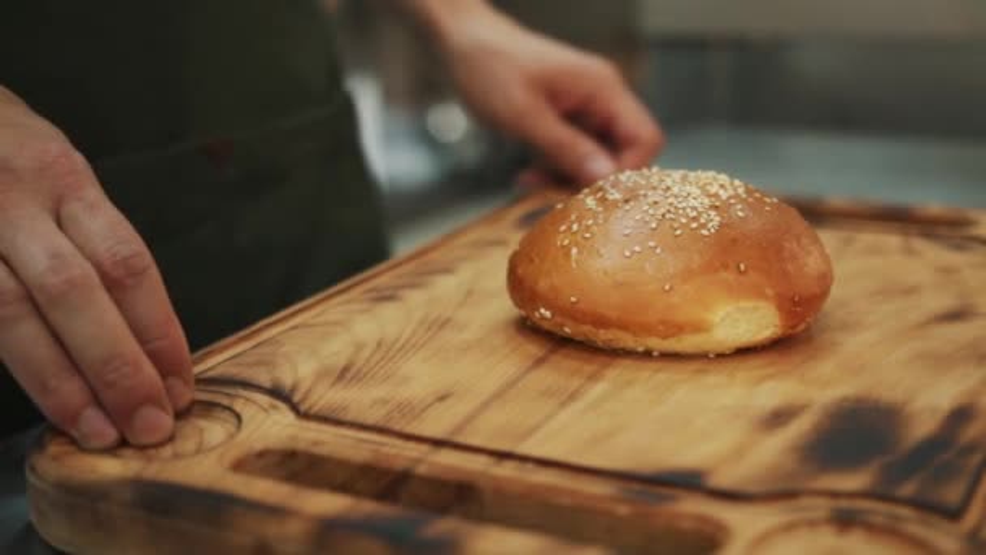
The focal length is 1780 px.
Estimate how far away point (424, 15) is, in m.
0.821
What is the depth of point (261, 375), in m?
0.576
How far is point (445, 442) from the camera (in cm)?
52.8
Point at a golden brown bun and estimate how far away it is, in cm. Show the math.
Position in the image: (670, 266)
Endpoints: (511, 263), (829, 266)
Span in pixels = √((829 − 511)² + (266 − 263)²) = 318 px
Physical span ≈ 10.8 cm
Distance = focal length × physical span ÷ span in pixels = 1780 × 10.8 ÷ 318 = 60.5 cm
